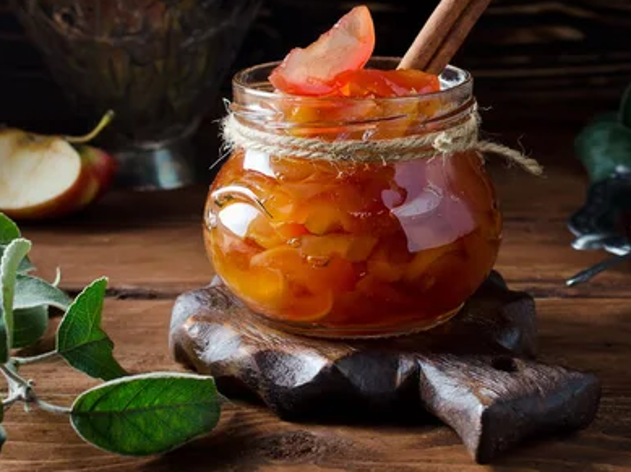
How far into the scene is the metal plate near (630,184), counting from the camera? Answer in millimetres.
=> ~705 mm.
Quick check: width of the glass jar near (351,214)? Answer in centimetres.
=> ~8 cm.
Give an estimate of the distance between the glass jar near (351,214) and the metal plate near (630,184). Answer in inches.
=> ~8 in.
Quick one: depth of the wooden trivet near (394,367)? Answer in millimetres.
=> ~529 mm.
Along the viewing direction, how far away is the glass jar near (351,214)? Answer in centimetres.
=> ~53 cm.
